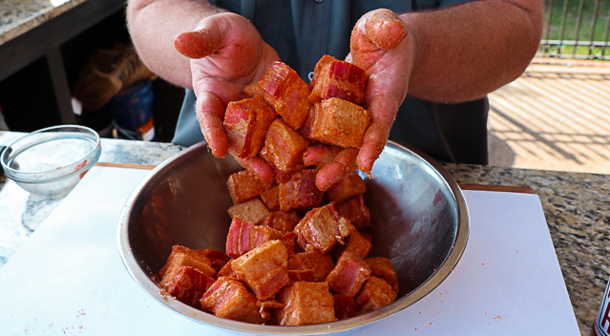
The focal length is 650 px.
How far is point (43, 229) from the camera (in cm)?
48.7
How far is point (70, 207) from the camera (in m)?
0.511
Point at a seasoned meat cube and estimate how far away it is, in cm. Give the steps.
Pixel: (285, 94)
Edge pixels: (270, 65), (302, 124)
Span in pixels = √((302 - 270)² + (124 - 65)²) = 67 px
Actual span ≈ 4.6 cm
Depth = focal length × actual span / span in pixels = 650 × 4.6 / 67 = 44.6 cm
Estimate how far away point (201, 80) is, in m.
0.471
